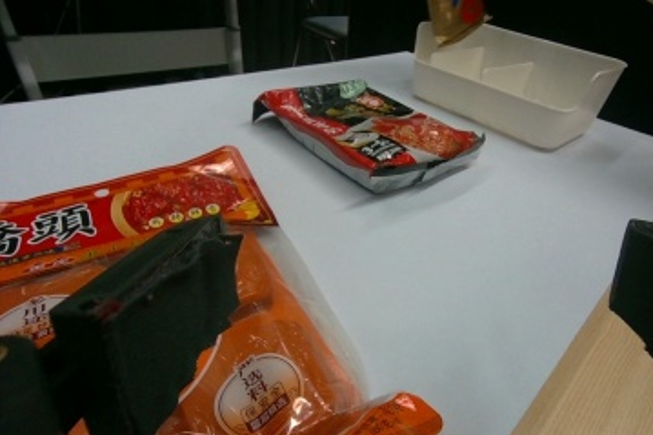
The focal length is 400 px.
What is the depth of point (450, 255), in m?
0.277
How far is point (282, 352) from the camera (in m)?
0.176
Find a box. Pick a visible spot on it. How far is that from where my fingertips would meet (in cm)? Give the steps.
Where the fingertips would meet: at (417, 245), depth ≈ 11.4 cm
Box: at (521, 82), depth ≈ 53.7 cm
Ahead = object depth − fingertip depth = 53.7 − 11.4 = 42.3 cm
Right of the fingertips ≈ 17.7 cm
Down from the fingertips ≈ -19.3 cm
Straight-line distance = √(ahead² + right² + down²) = √(42.3² + 17.7² + (-19.3)²) = 49.8 cm
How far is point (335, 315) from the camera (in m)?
0.221
